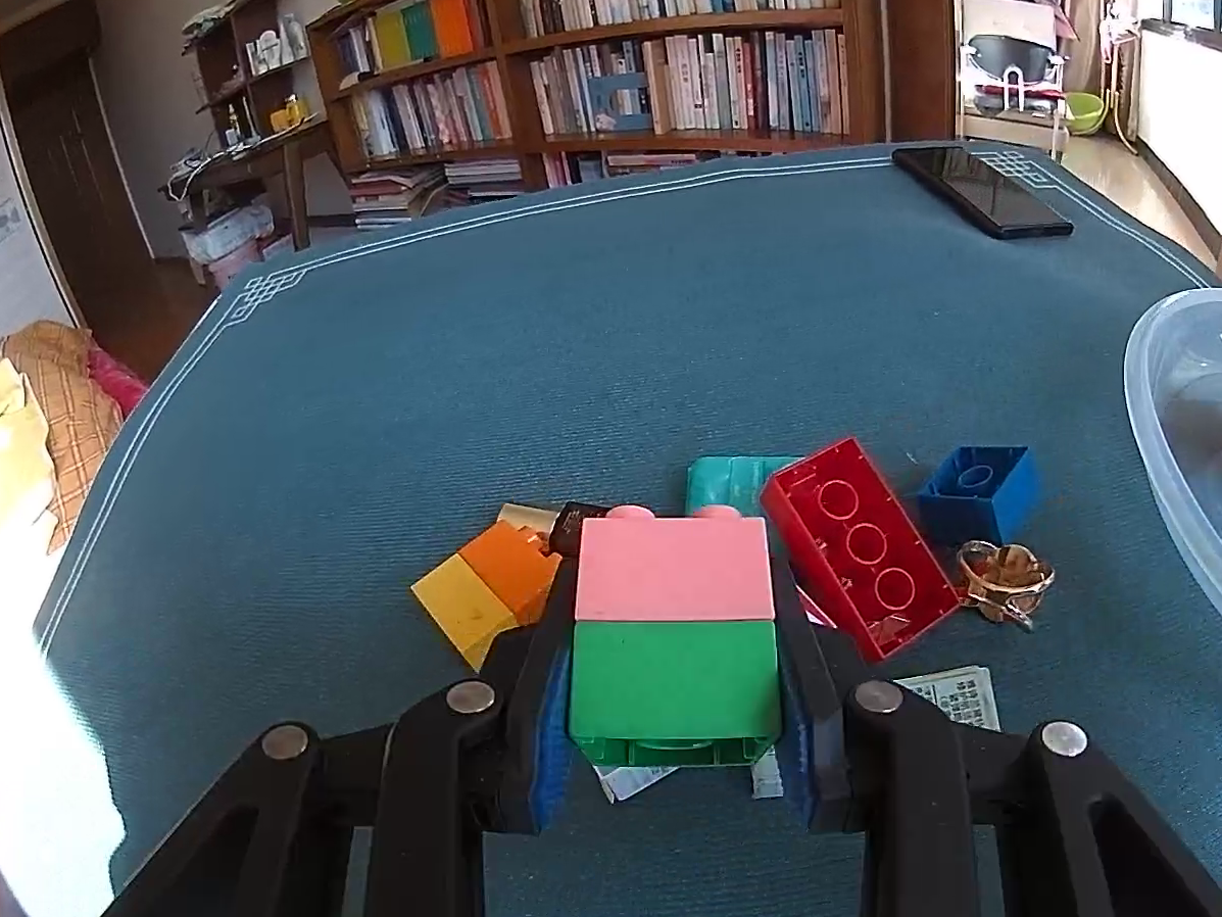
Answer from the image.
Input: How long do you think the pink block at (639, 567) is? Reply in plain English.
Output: In real life, the pink block at (639, 567) is about 1.2 inches long.
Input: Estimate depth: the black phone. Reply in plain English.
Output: Looking through the camera, the black phone is about 15.4 inches away.
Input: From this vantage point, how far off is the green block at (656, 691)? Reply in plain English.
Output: The green block at (656, 691) has a depth from the camera of 3.3 inches.
